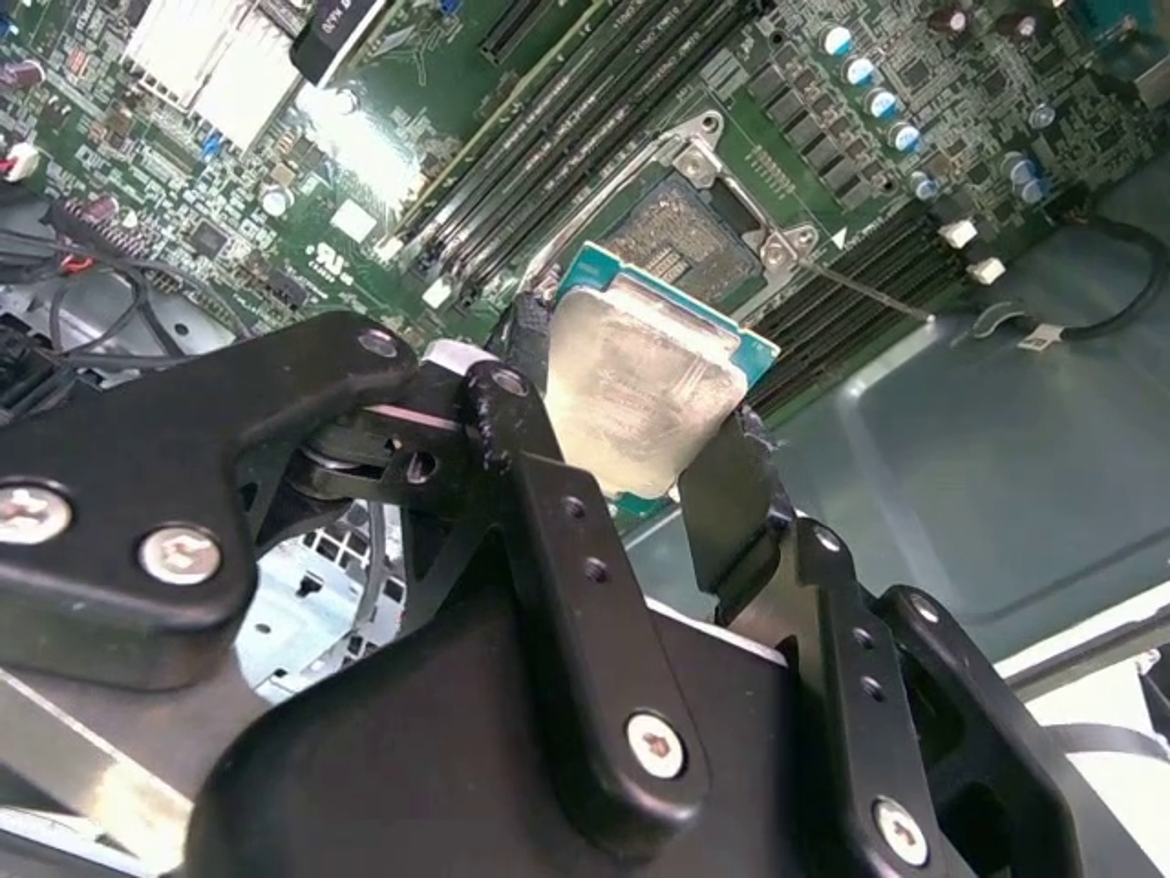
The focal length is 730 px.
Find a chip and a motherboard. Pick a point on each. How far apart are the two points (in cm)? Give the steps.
Chip: at (209, 242), depth ≈ 27.4 cm
Motherboard: at (404, 163), depth ≈ 25.6 cm
Difference in the image plane ≈ 8.2 cm
Depth difference = 27.4 - 25.6 = 1.8 cm
Straight-line distance = √(difference in the image plane² + depth difference²) = √(8.2² + 1.8²) = 8.4 cm
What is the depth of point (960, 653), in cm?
10.5
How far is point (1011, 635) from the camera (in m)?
0.18
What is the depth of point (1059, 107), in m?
0.24
